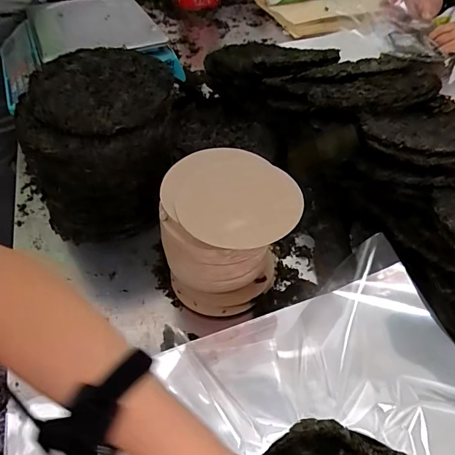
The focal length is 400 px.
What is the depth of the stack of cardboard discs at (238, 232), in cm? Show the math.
Edge pixels: (228, 147), (228, 316)
Actual span: about 21.2 cm
Apparent span = 316 - 147 = 169 px
Depth = focal length * actual span / apparent span = 400 * 21.2 / 169 = 50.2 cm
